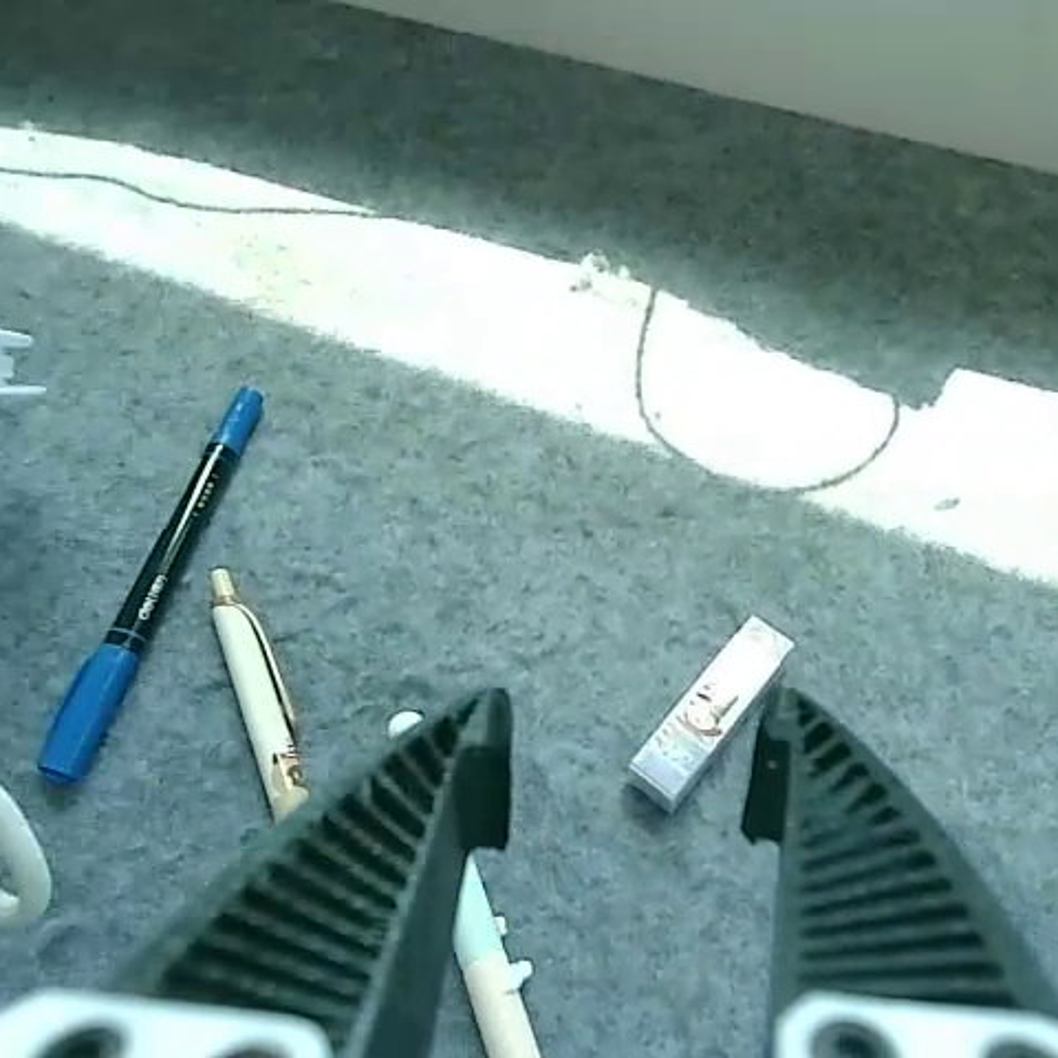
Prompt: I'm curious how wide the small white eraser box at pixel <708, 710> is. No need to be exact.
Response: Around 17 mm

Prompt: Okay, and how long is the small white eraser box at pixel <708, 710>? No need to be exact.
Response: Around 63 mm

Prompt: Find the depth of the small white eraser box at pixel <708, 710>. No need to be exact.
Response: Around 278 mm

